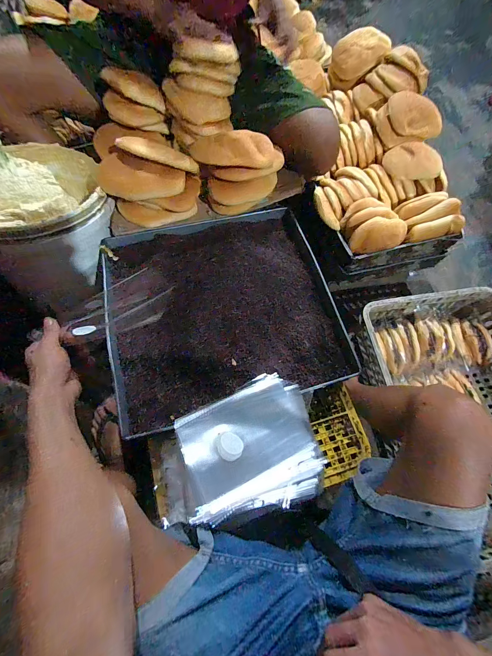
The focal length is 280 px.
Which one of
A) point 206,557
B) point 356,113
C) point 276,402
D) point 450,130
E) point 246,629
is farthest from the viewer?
point 450,130

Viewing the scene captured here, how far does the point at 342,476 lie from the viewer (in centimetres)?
52.0

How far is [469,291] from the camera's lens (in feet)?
2.596

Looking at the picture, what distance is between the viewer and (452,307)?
0.812m

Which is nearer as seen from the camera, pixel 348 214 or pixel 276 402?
pixel 276 402

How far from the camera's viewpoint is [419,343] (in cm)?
78.7

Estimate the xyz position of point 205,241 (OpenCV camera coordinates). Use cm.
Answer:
(-9.6, -20.3, 65.0)

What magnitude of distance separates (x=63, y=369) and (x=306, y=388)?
1.409ft

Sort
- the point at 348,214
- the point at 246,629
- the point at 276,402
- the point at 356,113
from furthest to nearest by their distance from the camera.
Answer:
the point at 356,113 → the point at 348,214 → the point at 276,402 → the point at 246,629

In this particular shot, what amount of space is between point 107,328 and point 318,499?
483 millimetres

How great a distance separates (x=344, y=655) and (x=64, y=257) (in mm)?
753

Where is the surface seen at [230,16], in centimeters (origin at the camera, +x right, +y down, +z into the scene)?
(-3.4, -66.3, 58.8)

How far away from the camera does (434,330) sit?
791 millimetres

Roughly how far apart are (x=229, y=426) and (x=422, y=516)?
294 mm

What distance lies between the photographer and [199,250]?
2.093 feet

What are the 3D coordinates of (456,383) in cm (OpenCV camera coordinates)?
(57.9, 15.3, 76.0)

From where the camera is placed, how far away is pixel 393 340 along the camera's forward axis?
0.786 meters

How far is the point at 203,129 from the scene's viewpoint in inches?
23.54

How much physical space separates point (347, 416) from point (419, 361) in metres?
0.365

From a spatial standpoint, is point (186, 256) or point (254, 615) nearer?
point (254, 615)

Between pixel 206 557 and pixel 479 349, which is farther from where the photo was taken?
pixel 479 349

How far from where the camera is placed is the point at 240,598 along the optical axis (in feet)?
1.150

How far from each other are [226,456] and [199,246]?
44.8 cm
